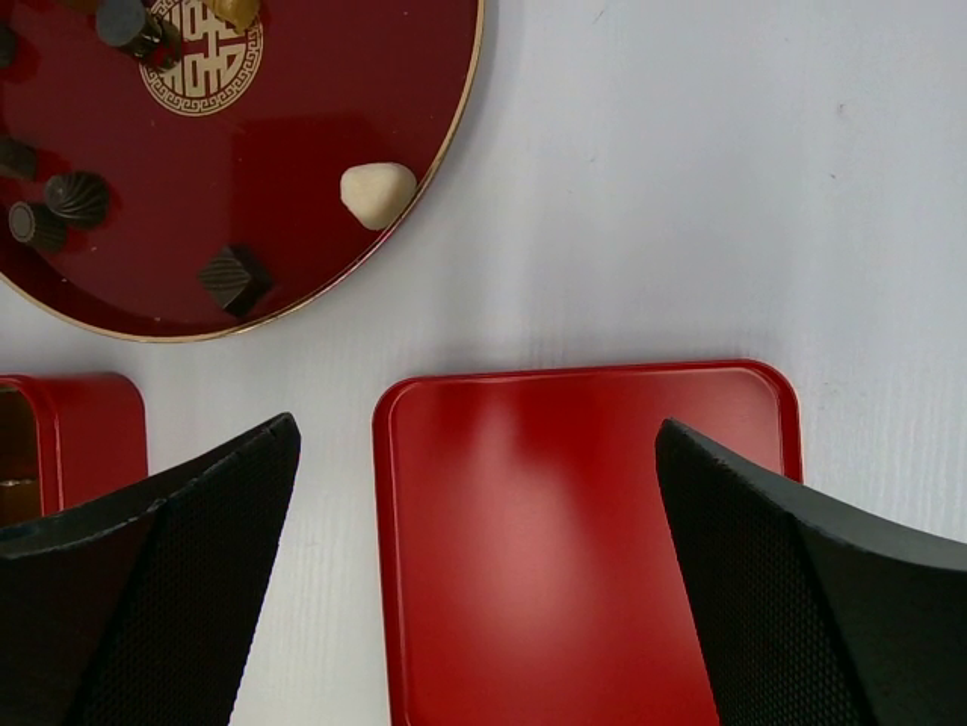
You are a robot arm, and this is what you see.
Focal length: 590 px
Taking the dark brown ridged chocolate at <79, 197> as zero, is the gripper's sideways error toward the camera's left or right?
Right
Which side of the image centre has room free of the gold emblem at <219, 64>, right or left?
Right
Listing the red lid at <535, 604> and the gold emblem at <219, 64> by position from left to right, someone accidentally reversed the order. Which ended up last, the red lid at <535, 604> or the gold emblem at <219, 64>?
The gold emblem
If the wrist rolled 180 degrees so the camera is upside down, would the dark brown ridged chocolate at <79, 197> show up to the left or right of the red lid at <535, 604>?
Right
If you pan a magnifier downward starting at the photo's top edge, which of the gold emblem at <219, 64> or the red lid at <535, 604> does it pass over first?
The gold emblem
